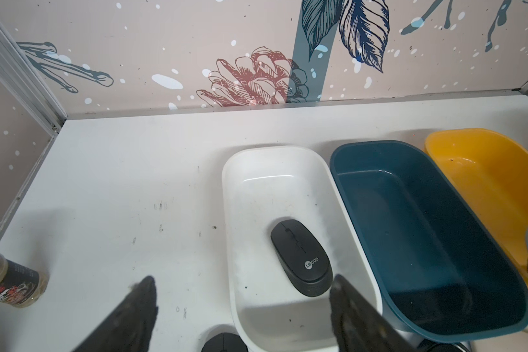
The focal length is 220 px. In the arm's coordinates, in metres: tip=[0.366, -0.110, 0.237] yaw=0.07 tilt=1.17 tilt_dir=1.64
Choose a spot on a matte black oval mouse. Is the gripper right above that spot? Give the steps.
Matte black oval mouse: pixel (302, 256)
Spot straight below the gripper: (238, 324)
Offset right in the picture ~ 0.084 m
Offset up in the picture ~ 0.071 m
Picture right, in the arm's axes = (cos(yaw), sin(yaw)) = (cos(0.07), sin(0.07)) = (0.998, 0.070)
Picture up, in the arm's axes = (-sin(yaw), cos(yaw)) = (-0.070, 0.998)
Move = offset right * picture right + offset up * picture up = 0.084 * (0.998, 0.070) + 0.071 * (-0.070, 0.998) = (0.079, 0.077) m
Goal = tip + move = (0.366, -0.110) + (0.079, 0.077) = (0.445, -0.033) m
Distance to move = sqrt(0.079**2 + 0.077**2) = 0.110 m
Lined up (within 0.02 m)? 0.110 >= 0.02, so no
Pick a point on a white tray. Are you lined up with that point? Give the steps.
White tray: pixel (276, 180)
Spot straight below the gripper: (238, 324)
Offset right in the picture ~ 0.066 m
Offset up in the picture ~ 0.202 m
Picture right, in the arm's axes = (cos(yaw), sin(yaw)) = (cos(0.07), sin(0.07)) = (0.998, 0.070)
Picture up, in the arm's axes = (-sin(yaw), cos(yaw)) = (-0.070, 0.998)
Move = offset right * picture right + offset up * picture up = 0.066 * (0.998, 0.070) + 0.202 * (-0.070, 0.998) = (0.052, 0.206) m
Goal = tip + move = (0.366, -0.110) + (0.052, 0.206) = (0.418, 0.096) m
Distance to move = sqrt(0.052**2 + 0.206**2) = 0.212 m
Lined up (within 0.02 m)? 0.212 >= 0.02, so no
